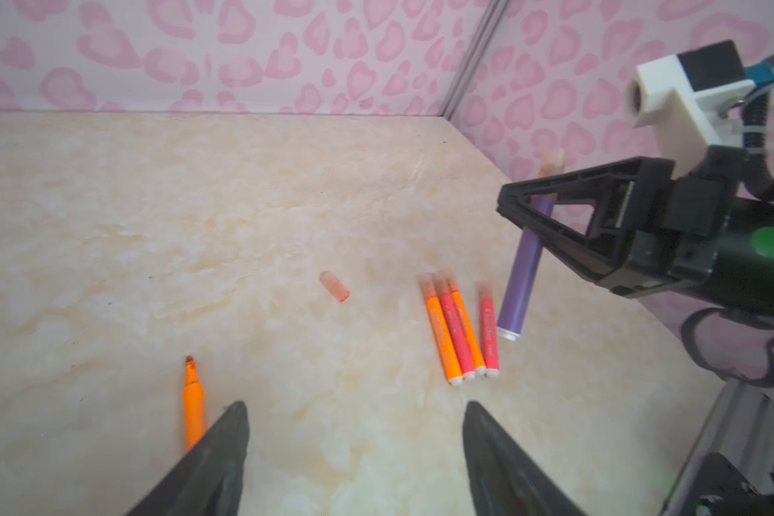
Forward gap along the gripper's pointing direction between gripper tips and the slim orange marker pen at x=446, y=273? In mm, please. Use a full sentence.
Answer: The approach-axis offset between the TCP and the slim orange marker pen at x=446, y=273 is 307mm.
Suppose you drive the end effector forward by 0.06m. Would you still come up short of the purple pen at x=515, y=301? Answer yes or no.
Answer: yes
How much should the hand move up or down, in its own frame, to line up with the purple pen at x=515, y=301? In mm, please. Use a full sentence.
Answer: The TCP, moving up or down in the gripper's own frame to center on the purple pen at x=515, y=301, needs to go 40mm down.
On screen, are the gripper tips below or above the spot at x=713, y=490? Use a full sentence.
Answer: The gripper tips appear above the spot at x=713, y=490 in the frame.
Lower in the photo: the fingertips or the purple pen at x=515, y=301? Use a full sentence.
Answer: In the photo, the fingertips appear lower than the purple pen at x=515, y=301.
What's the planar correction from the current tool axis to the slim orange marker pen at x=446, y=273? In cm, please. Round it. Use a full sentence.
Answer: Aligning the claw with the slim orange marker pen at x=446, y=273 in the gripper's own frame takes 14cm right and 14cm down.
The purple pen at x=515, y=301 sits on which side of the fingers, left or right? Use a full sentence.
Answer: The side of the gripper that the purple pen at x=515, y=301 is on is the right.
